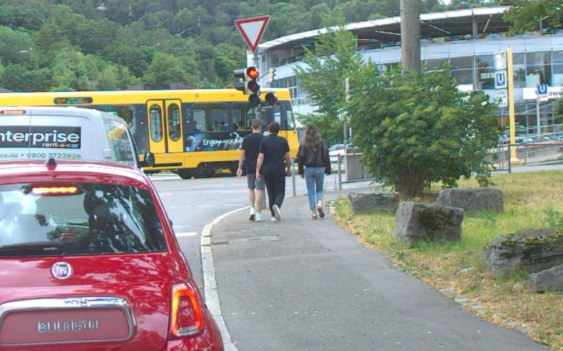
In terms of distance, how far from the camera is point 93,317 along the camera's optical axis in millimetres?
3993

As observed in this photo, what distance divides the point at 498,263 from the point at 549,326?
6.58 ft

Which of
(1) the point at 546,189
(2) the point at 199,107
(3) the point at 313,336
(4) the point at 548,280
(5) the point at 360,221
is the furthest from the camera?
(2) the point at 199,107

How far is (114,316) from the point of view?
4035 mm

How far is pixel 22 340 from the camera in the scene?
3.93m

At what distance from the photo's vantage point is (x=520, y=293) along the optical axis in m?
8.52

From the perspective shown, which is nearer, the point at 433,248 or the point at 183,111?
the point at 433,248

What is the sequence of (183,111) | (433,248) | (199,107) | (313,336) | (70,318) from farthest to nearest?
1. (199,107)
2. (183,111)
3. (433,248)
4. (313,336)
5. (70,318)

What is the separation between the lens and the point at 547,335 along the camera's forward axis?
278 inches

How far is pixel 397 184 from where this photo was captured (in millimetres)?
19427

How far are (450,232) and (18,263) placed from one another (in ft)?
26.2

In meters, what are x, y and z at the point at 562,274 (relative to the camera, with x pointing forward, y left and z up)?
(8.40, -2.51, -0.84)

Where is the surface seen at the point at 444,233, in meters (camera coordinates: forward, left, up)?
(11.34, -1.99, -0.68)

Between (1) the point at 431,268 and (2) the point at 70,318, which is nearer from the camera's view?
(2) the point at 70,318

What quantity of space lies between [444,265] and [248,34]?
35.2 feet

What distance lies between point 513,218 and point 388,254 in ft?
12.6

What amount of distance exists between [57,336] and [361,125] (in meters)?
15.3

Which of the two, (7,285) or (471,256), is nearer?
(7,285)

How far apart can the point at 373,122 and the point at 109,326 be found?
49.4 feet

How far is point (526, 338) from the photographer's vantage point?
7034 millimetres

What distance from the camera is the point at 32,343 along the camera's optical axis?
3.80 meters

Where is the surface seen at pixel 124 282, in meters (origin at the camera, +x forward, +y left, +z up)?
(4.12, 0.72, -0.47)

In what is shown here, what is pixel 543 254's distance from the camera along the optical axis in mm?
8928
